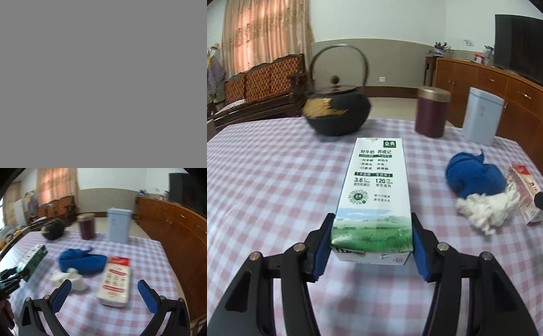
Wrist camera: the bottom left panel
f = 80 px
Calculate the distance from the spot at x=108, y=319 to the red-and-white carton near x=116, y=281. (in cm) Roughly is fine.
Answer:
7
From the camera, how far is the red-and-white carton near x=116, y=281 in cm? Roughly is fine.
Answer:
14
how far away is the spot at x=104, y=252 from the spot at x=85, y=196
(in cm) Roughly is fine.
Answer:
241
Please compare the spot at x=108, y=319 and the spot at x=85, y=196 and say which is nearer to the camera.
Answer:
spot at x=108, y=319
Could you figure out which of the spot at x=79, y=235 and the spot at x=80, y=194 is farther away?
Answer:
spot at x=80, y=194
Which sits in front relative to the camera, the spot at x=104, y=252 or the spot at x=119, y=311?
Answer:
spot at x=119, y=311
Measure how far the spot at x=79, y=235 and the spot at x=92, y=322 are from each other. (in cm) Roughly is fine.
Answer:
35
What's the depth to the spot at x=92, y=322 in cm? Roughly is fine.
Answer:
11
